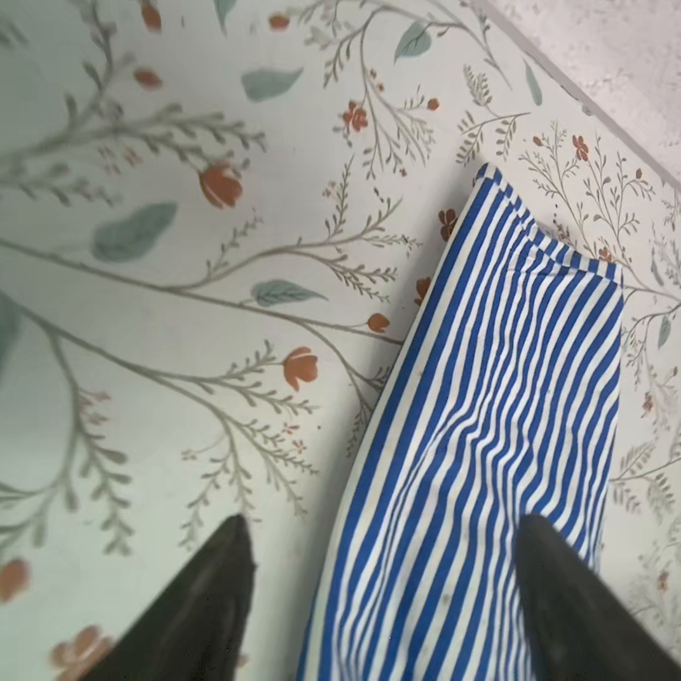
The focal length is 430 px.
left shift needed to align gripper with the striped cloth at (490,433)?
No.
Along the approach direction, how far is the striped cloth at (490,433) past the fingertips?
About 10.0 centimeters.
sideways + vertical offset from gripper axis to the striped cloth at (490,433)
Right by 5.1 centimeters / down by 6.5 centimeters.
